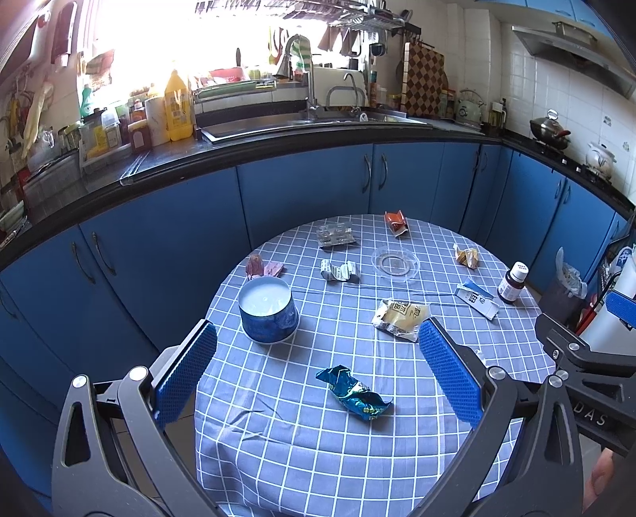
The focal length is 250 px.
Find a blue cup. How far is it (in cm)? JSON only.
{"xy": [270, 318], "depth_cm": 28.2}
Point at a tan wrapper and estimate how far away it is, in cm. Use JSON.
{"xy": [467, 257], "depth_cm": 38.6}
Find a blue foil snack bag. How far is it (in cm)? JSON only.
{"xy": [356, 397], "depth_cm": 22.3}
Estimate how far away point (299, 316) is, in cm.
33.9
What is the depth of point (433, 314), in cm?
33.4
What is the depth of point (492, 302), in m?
0.300
